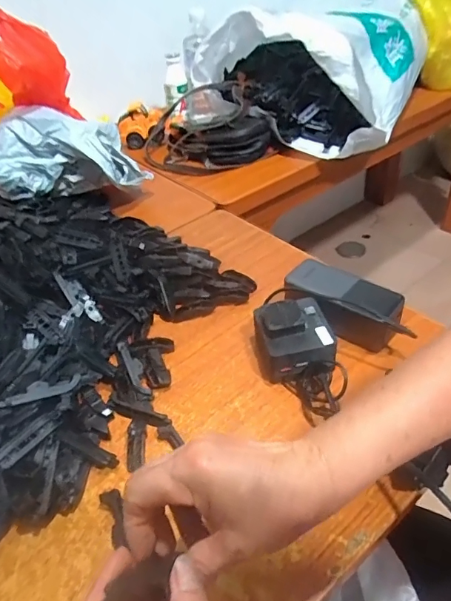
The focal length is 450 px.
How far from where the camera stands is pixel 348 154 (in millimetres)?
878

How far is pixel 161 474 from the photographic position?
0.26 m

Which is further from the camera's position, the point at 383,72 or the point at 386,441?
the point at 383,72

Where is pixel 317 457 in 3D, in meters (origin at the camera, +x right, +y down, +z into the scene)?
(0.055, 0.094, 0.265)

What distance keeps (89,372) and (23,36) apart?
1.695 feet

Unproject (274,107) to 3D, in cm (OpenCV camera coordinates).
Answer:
(9.6, -37.6, 90.7)

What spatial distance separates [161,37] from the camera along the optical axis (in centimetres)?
151.9

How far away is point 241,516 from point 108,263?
1.353 ft

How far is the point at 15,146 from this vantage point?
0.73 metres

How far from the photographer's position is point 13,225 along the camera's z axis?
588 millimetres

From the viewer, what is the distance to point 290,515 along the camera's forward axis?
0.805 ft

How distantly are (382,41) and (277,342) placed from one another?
30.18 inches

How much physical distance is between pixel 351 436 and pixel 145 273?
37.7 centimetres

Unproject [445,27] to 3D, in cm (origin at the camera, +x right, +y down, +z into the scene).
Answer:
(51.8, -64.0, 108.8)

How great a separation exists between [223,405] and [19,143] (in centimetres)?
54.2

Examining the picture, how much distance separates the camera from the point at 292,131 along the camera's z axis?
933 millimetres

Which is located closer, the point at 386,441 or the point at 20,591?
the point at 386,441

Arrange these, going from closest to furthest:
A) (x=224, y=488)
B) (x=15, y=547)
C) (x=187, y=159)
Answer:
(x=224, y=488)
(x=15, y=547)
(x=187, y=159)

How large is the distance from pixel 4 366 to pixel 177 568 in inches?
11.48

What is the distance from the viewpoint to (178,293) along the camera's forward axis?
0.59 meters

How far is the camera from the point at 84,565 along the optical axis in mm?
357

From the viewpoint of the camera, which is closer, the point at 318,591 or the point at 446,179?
the point at 318,591

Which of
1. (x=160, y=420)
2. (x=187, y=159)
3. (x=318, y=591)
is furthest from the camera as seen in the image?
(x=187, y=159)
